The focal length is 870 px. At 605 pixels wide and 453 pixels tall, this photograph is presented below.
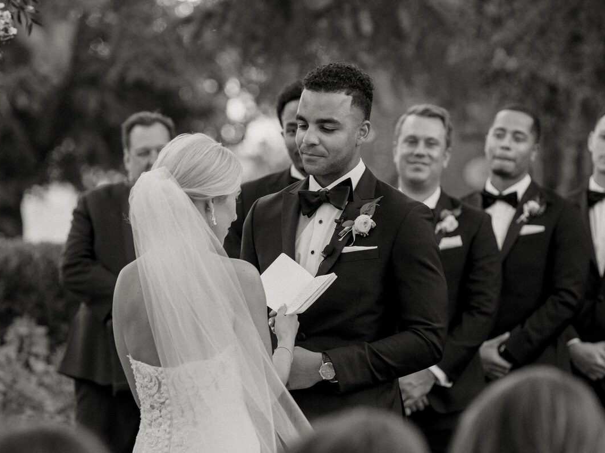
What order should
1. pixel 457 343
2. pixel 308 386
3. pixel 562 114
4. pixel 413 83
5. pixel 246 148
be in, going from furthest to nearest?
pixel 246 148 > pixel 413 83 > pixel 562 114 > pixel 457 343 > pixel 308 386

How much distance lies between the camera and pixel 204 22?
1114cm

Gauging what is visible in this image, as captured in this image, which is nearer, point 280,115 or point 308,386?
point 308,386

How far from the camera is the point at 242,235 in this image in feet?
14.2

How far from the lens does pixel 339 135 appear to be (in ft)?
12.8

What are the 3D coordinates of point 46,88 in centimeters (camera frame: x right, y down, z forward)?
(-454, -246, 1545)

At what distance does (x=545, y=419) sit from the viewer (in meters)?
1.85

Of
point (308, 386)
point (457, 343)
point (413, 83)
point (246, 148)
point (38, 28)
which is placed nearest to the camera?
point (308, 386)

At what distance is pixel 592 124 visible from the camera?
9967 millimetres

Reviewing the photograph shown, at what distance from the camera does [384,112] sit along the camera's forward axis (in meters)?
12.2

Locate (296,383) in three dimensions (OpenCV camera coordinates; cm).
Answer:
(-3, 69, 380)

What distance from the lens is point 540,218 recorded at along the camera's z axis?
5.77 m

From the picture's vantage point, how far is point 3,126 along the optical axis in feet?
51.1

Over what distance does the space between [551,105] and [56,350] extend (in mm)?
6131

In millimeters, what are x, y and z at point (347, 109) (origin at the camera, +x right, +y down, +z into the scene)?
(203, -524, 3900)

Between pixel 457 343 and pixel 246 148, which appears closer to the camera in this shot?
pixel 457 343

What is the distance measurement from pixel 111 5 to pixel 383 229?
441 inches

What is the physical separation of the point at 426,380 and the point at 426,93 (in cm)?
869

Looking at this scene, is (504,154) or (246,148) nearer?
(504,154)

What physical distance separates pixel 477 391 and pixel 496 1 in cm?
614

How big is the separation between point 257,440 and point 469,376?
2.17 m

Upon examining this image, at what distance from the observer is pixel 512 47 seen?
9798 millimetres

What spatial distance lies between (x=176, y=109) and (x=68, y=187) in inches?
119
